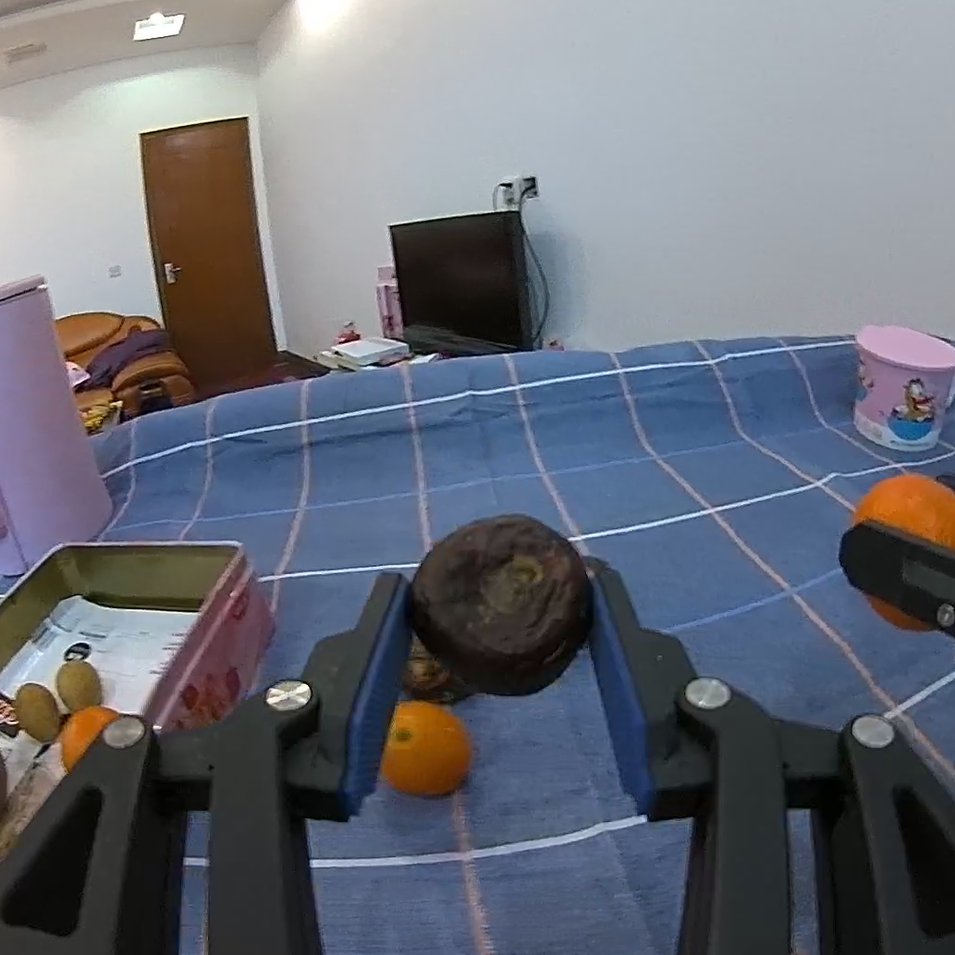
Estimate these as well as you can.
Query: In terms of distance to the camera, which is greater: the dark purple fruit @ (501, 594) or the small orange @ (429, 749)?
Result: The small orange
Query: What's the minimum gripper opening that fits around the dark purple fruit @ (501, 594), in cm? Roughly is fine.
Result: Roughly 4 cm
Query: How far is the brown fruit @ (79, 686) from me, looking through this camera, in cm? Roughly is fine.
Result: Roughly 20 cm
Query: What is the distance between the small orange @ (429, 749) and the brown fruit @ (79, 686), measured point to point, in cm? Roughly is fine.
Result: Roughly 18 cm
